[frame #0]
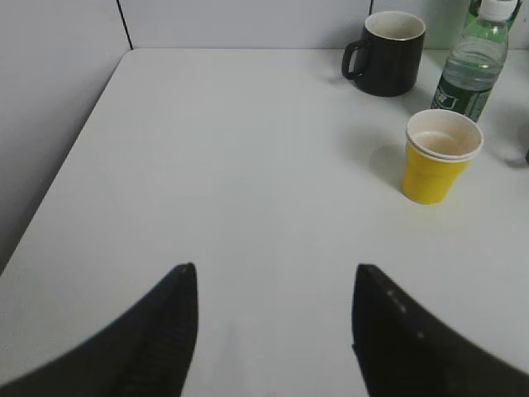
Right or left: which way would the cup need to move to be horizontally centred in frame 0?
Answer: left
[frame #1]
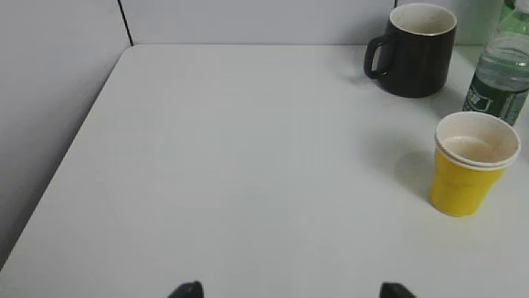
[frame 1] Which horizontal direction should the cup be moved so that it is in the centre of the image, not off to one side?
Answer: left
